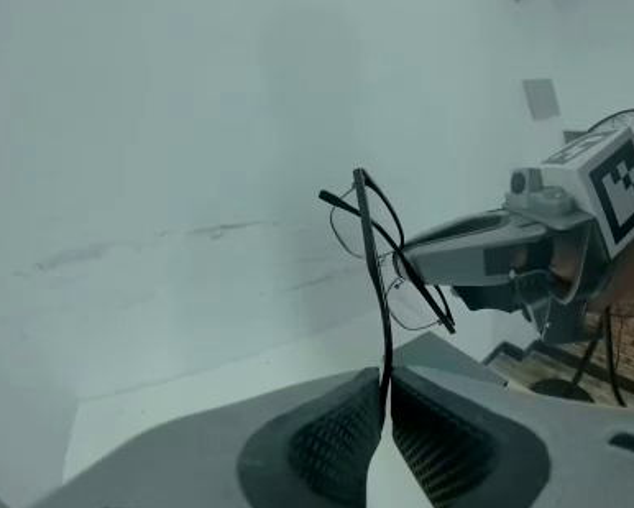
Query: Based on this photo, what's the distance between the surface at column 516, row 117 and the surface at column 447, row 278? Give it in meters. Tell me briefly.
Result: 1.240 meters
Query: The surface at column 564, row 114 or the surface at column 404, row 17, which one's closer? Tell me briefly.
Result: Looks like the surface at column 404, row 17.
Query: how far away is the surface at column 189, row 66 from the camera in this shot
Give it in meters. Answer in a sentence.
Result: The surface at column 189, row 66 sits about 0.376 meters away.
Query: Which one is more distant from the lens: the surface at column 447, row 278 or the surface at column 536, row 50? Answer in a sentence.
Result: The surface at column 536, row 50 is the more distant one.
